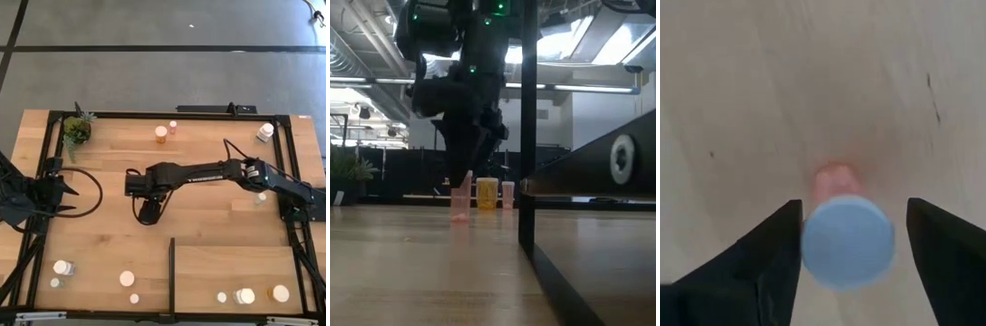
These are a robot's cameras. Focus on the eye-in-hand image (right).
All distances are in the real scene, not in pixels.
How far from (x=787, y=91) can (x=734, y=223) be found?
0.067 meters

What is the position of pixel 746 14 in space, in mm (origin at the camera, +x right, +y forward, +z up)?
(-32, 135, 63)

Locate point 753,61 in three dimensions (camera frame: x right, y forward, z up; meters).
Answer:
(-0.030, 0.139, 0.044)

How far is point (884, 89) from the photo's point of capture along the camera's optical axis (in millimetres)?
140

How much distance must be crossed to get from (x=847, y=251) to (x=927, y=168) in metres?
0.074

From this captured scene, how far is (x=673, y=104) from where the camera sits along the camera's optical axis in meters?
0.144

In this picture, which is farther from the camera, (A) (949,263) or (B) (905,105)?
(B) (905,105)

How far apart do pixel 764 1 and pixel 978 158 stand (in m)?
0.116

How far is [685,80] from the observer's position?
14.1cm

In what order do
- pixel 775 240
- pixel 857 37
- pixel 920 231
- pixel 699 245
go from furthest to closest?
1. pixel 699 245
2. pixel 857 37
3. pixel 920 231
4. pixel 775 240

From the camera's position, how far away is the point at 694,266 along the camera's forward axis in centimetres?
16.0

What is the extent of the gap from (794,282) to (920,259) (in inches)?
1.50

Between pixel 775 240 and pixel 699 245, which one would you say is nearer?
pixel 775 240

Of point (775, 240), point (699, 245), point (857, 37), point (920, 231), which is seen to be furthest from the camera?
point (699, 245)

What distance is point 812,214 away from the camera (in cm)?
8.9

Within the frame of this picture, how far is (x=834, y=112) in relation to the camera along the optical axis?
14.2 cm

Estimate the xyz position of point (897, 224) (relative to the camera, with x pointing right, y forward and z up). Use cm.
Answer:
(3.6, 15.2, -2.9)

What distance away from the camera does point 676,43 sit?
13.8cm

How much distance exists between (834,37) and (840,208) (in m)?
0.082

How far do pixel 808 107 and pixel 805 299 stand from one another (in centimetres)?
9.5

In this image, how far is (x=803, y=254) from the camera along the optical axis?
3.50 inches

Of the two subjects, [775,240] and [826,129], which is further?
[826,129]

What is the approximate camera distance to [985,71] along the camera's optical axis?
0.449ft
